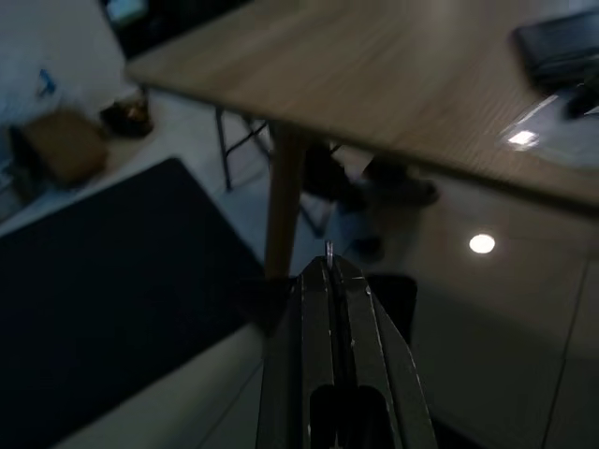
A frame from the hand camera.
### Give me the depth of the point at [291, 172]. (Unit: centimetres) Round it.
53

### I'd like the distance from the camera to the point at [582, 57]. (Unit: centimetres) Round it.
26

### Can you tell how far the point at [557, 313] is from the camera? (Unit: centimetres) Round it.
91

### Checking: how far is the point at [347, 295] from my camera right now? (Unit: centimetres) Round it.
8

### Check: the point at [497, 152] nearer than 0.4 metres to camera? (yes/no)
yes

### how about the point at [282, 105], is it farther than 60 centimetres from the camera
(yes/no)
no

